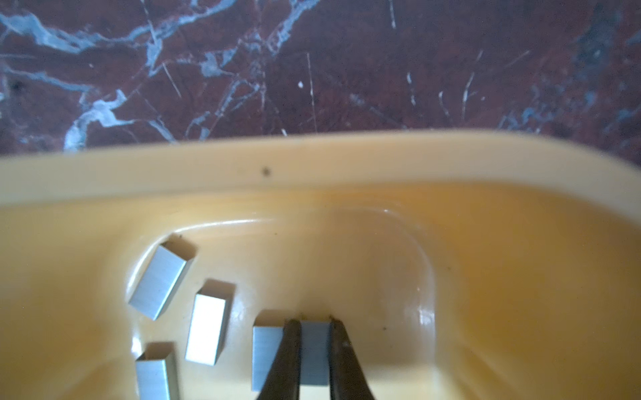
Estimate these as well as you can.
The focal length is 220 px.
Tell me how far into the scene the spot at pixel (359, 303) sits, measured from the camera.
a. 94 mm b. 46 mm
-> a
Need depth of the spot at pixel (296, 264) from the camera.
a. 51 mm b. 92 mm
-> b
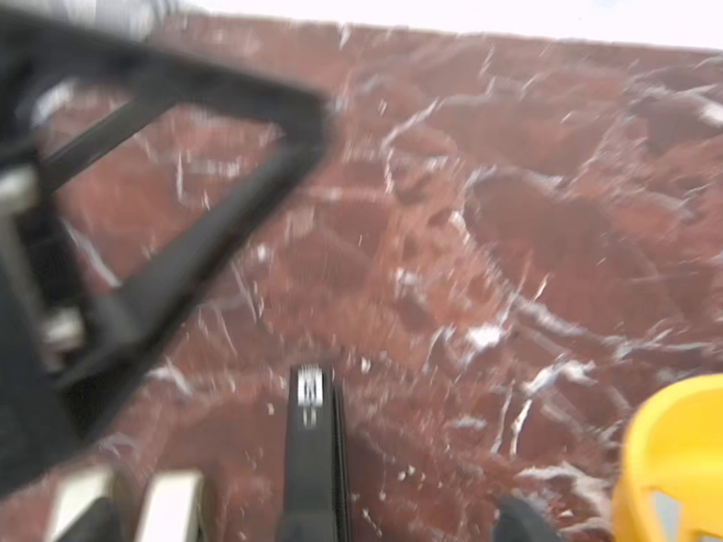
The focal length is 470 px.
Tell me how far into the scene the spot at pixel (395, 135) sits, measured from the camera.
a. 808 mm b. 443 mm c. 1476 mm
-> b
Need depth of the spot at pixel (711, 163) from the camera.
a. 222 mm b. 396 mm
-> b
